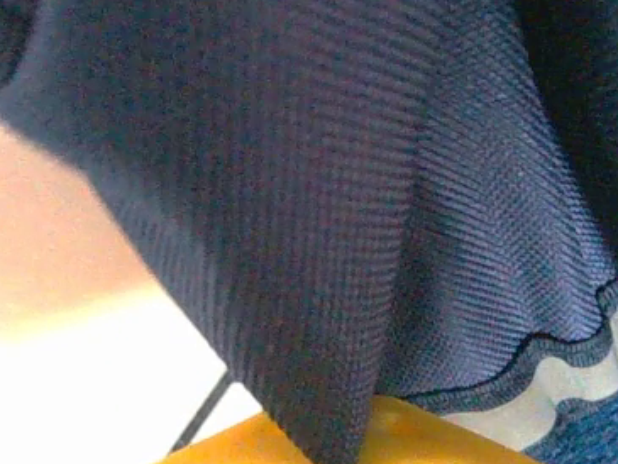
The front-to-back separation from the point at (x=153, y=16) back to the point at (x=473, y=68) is three centimetres.
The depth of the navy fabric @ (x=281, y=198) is seven centimetres.
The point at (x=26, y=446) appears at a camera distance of ten centimetres.
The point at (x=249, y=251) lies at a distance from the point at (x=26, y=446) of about six centimetres.
